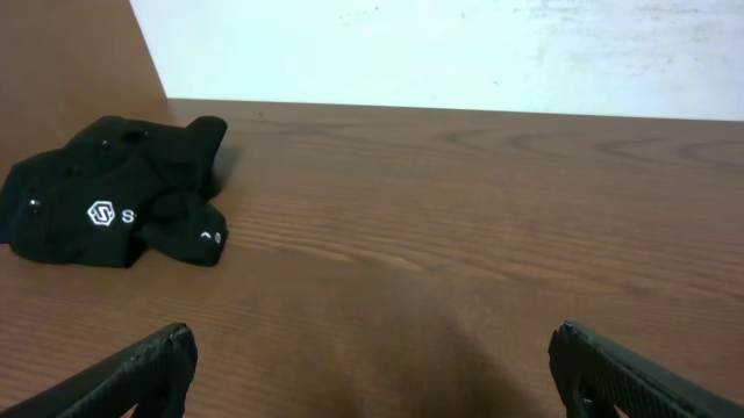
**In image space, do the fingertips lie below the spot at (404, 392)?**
No.

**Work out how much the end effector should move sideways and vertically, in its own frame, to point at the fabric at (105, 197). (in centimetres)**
Left: 23.8 cm / down: 6.4 cm.

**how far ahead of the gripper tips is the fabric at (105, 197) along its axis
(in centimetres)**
About 23.0 cm.

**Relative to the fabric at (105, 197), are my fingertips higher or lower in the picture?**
Lower.

